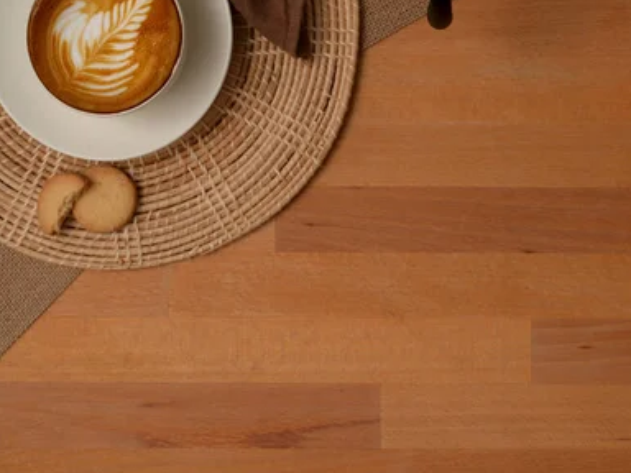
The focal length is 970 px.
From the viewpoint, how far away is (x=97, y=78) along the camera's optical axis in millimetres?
765

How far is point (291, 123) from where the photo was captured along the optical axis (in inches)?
33.6

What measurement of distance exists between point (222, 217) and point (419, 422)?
26 centimetres

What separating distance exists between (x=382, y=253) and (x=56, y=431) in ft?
1.10

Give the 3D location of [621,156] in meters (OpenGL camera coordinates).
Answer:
(0.28, 0.07, -0.86)

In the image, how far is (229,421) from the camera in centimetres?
89

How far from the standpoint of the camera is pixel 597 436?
0.88 metres

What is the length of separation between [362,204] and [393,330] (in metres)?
0.12

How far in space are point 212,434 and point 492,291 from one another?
0.93 feet

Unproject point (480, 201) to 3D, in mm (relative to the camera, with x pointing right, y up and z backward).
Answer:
(149, 32, -869)

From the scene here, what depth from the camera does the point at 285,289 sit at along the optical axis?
882 millimetres

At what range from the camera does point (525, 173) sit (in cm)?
87

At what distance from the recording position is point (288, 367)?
89 centimetres

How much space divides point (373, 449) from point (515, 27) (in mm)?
403

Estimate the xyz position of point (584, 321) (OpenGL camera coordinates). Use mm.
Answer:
(244, -77, -870)

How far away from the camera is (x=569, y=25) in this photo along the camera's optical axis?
861 mm

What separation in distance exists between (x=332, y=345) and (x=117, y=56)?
315 millimetres

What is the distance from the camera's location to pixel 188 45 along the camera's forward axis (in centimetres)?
80
